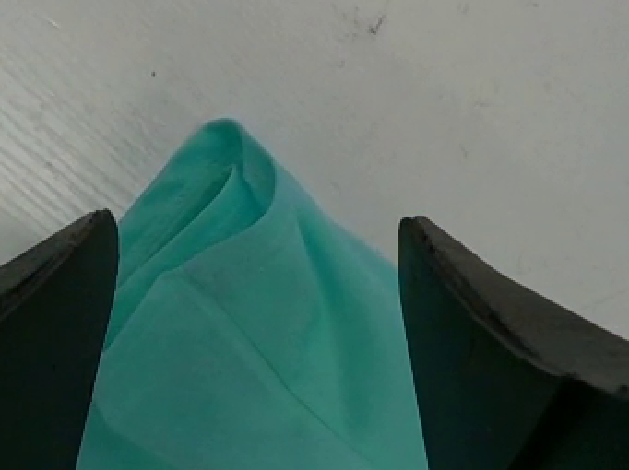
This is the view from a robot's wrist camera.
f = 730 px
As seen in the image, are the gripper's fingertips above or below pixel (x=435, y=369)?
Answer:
In the image, the gripper's fingertips are above pixel (x=435, y=369).
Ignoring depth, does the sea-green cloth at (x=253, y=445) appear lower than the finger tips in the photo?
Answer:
Yes.
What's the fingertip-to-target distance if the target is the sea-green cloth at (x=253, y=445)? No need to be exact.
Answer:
The gap is 12 cm.
